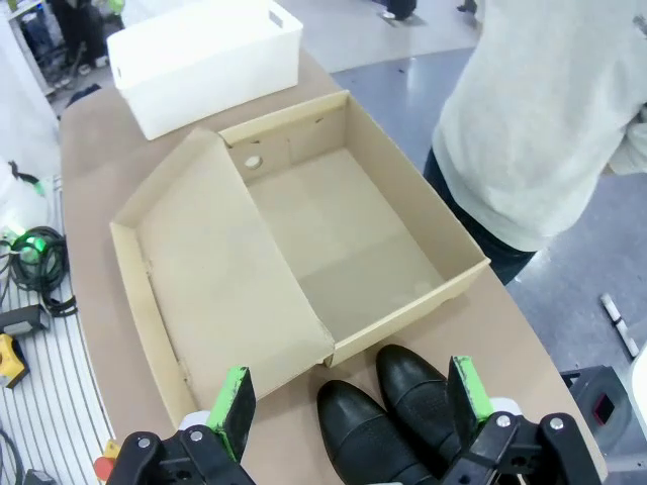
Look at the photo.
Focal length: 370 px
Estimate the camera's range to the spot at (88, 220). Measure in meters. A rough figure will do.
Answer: It's roughly 0.56 m from the lens.
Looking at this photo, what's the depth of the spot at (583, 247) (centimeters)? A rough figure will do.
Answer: 142 cm from the camera.
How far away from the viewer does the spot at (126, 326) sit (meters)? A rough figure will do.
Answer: Roughly 0.47 m.
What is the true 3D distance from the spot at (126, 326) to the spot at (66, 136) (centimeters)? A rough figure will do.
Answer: About 51 cm, straight-line.
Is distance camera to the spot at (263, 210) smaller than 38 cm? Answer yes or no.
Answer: no
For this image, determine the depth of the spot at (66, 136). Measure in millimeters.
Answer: Roughly 673 mm.
